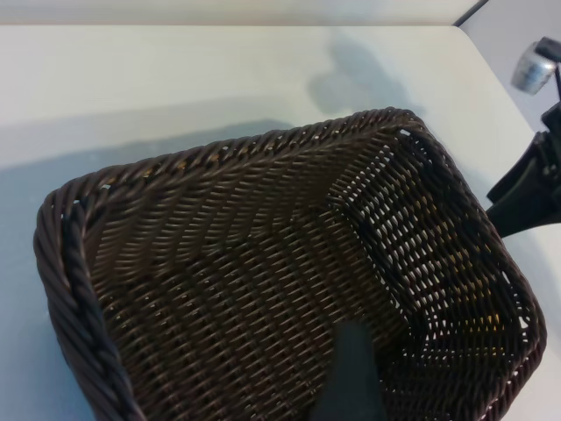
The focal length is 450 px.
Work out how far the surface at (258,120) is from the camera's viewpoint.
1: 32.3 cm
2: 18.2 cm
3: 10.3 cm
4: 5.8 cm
1: 32.3 cm

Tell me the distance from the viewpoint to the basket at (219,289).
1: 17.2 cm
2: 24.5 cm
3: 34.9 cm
2: 24.5 cm

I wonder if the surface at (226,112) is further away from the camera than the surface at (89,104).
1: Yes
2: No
1: Yes

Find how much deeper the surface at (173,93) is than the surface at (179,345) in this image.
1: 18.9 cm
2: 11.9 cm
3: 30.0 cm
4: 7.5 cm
4: 7.5 cm

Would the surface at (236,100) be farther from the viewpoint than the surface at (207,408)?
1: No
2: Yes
2: Yes

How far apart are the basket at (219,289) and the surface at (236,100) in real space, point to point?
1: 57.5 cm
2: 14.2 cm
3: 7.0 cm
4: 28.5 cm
2: 14.2 cm

